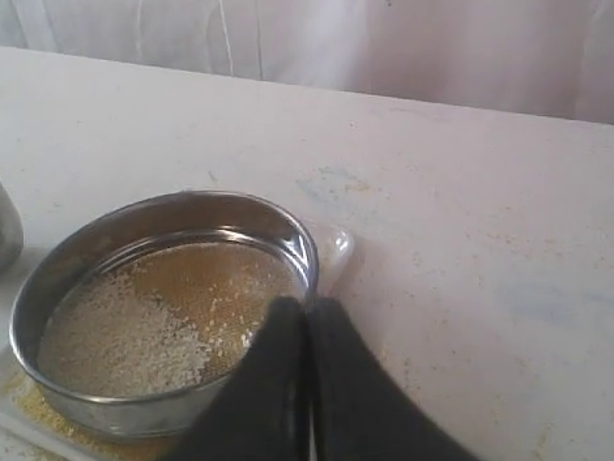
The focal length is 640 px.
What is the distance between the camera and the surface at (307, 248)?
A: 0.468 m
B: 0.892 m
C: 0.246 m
A
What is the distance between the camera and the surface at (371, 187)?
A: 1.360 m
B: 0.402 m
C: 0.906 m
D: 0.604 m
D
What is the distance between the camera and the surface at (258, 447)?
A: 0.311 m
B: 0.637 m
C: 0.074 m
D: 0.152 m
C
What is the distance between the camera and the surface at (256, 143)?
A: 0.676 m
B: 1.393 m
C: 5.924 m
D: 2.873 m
A
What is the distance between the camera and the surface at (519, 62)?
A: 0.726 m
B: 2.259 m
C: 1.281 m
A
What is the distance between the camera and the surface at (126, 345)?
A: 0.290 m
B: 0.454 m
B
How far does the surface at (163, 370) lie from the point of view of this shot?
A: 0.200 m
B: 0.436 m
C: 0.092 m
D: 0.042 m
B
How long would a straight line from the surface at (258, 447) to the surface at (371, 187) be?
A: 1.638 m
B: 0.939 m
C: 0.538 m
C
